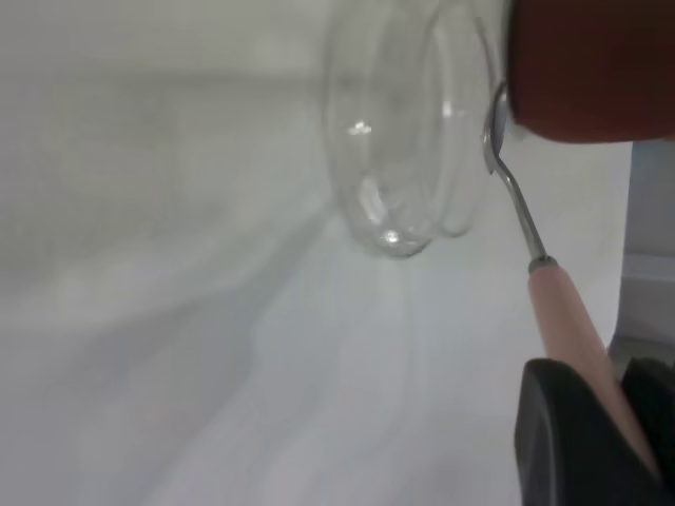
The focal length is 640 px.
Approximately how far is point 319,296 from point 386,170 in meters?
0.05

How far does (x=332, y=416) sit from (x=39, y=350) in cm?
11.5

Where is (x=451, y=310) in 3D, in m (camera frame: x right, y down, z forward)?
(0.050, 0.023, 0.299)

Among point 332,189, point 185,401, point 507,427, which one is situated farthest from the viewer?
point 507,427

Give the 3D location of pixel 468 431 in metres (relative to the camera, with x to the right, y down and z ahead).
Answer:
(0.066, 0.092, 0.348)

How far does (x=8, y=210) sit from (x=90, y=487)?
5.8 centimetres

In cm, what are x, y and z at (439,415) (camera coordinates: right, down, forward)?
(4.4, 7.3, 30.3)

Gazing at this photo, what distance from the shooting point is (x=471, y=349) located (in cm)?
33.2

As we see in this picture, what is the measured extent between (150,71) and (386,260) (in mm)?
120

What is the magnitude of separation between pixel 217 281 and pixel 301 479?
7.9 cm

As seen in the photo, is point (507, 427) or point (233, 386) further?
point (507, 427)

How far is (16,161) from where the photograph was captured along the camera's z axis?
0.11 metres

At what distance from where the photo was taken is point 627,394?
0.11 m

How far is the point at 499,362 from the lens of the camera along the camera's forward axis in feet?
1.25

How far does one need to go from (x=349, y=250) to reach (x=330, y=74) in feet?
0.18

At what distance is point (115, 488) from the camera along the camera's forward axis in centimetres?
13.5

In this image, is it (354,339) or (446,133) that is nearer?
(354,339)

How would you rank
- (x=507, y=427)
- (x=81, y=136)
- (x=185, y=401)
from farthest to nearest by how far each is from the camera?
(x=507, y=427), (x=185, y=401), (x=81, y=136)

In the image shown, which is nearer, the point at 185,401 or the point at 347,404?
the point at 185,401

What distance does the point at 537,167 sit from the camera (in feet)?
1.29

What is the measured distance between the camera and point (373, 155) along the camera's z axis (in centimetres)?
21.2

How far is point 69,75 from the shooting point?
115mm

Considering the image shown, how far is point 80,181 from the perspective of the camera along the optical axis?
11.9cm
